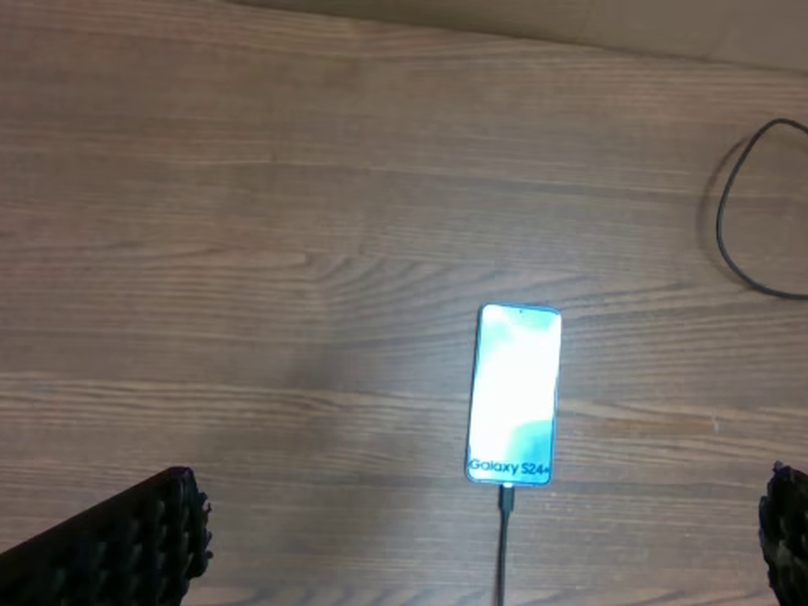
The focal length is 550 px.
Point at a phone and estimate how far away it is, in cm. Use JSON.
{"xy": [519, 344], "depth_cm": 50.3}
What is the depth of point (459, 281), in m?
0.515
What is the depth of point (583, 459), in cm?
49.7
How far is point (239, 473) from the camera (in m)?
0.459
